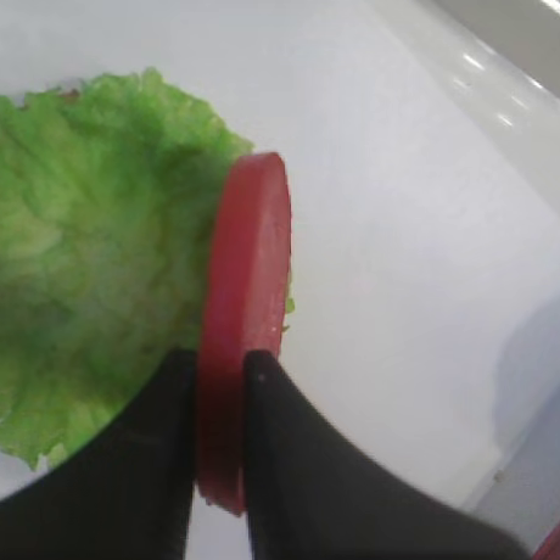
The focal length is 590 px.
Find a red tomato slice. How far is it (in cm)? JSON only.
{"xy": [245, 304], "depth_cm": 10.5}
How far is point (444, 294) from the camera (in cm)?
20.4
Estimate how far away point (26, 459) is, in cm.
18.2
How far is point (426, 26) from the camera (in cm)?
18.6
